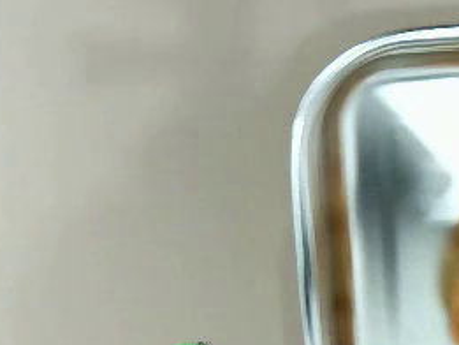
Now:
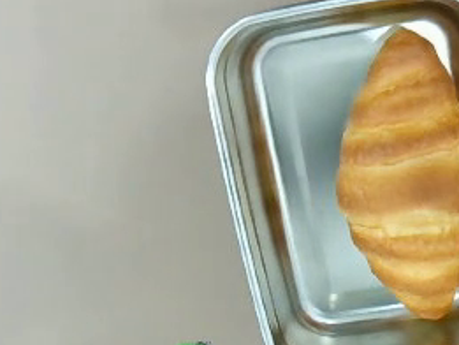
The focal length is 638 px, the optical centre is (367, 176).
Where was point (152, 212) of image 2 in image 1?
[150, 310]
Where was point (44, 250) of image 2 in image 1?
out of view
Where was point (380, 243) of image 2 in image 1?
out of view
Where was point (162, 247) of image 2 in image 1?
out of view
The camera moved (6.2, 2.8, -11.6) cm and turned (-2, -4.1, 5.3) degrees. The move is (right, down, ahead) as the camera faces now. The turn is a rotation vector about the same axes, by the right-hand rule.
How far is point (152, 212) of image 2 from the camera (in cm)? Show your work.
Match in image 1: (150, 310)
Lens distortion: too large to triangulate
Depth by eye ≈ 34.4 cm
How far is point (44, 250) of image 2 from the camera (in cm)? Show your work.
Match in image 1: out of view, so can't triangulate
Depth by eye ≈ 35.2 cm
